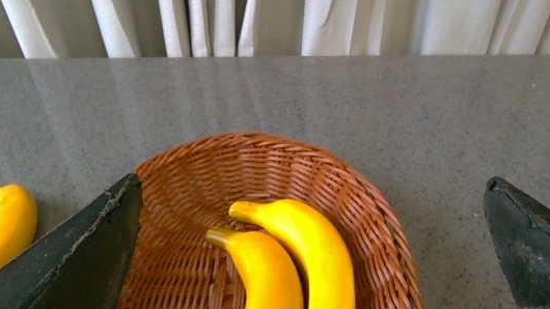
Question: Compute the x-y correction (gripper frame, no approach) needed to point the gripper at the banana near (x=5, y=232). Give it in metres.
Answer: left: 0.233, then down: 0.196

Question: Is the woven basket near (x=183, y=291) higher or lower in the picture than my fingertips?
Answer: Lower.

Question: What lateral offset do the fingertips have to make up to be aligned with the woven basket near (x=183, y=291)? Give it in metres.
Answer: left: 0.081

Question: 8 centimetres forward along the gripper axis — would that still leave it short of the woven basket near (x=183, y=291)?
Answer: Yes.

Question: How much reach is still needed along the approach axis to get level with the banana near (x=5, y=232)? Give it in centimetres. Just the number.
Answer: 15.7

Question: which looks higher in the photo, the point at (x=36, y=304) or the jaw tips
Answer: The jaw tips.

